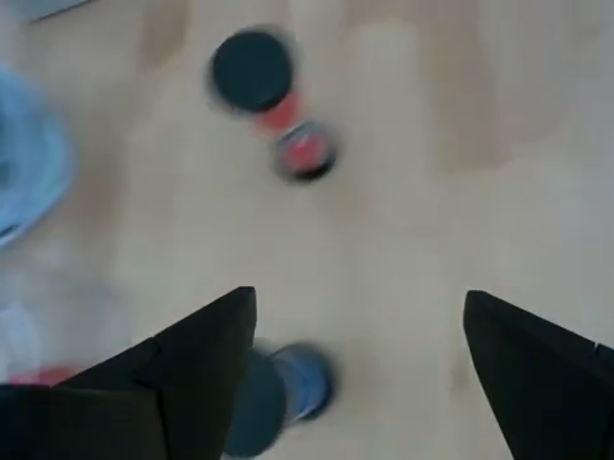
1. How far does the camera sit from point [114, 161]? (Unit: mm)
roughly 339 millimeters
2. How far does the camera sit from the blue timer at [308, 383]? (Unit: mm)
roughly 229 millimeters
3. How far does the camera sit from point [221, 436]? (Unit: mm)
roughly 84 millimeters
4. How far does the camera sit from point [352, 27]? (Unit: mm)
roughly 318 millimeters
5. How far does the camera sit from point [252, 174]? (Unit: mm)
roughly 303 millimeters
